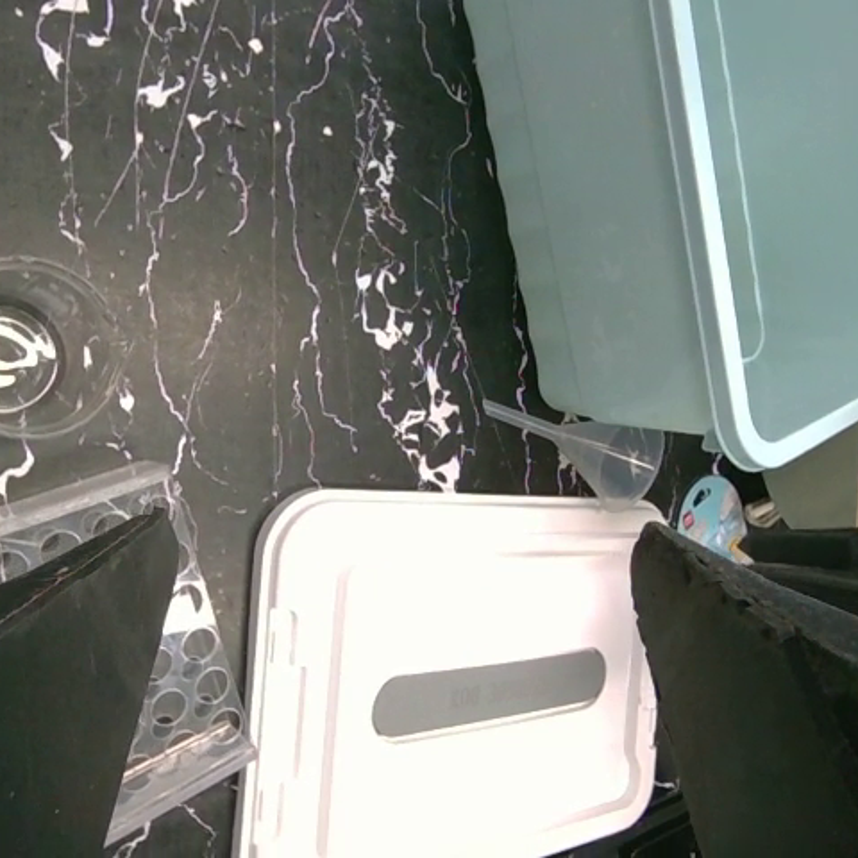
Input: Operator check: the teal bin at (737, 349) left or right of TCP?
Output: Right, that's it.
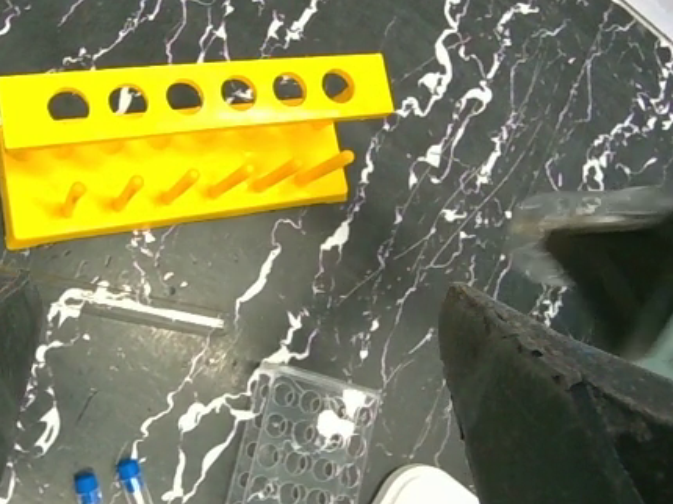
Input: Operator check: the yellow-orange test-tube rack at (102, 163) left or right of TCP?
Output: Left, that's it.
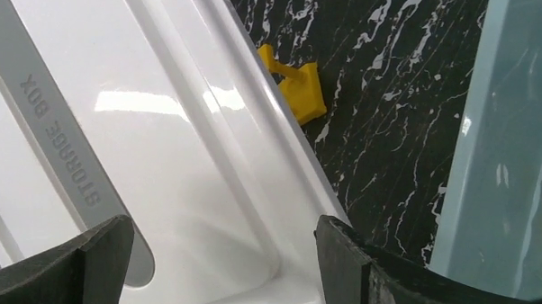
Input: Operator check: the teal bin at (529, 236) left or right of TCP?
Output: Right, that's it.
